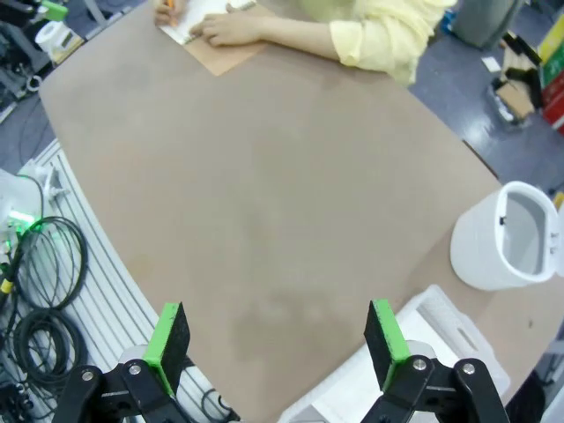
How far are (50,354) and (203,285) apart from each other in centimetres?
47.4

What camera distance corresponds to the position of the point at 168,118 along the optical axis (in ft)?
1.791

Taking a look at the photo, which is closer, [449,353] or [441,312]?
[441,312]

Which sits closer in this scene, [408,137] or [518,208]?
[518,208]

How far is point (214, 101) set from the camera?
0.551 meters

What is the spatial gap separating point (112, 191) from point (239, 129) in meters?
0.251

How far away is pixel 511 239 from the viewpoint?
1.456ft

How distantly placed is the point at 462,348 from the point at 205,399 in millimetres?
465

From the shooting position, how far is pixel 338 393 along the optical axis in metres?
0.417

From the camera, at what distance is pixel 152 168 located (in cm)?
52.0

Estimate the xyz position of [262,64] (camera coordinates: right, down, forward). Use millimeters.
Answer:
(-39, -300, 571)

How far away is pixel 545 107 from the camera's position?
1.493 m

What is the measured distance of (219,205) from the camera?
19.63 inches

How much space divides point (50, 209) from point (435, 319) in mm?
852

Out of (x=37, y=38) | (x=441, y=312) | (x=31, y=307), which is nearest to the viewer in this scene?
(x=441, y=312)

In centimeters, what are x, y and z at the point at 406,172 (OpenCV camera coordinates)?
(20.9, -7.9, 50.6)

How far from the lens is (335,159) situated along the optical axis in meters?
0.514

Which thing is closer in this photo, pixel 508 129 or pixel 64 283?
pixel 64 283

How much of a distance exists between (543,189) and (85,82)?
85.59 inches

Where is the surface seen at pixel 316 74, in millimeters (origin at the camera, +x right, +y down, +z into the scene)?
(66, -274, 561)

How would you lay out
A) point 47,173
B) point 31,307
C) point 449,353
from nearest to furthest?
point 449,353 < point 31,307 < point 47,173

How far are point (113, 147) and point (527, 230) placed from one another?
74.1cm

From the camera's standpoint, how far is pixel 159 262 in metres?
0.477
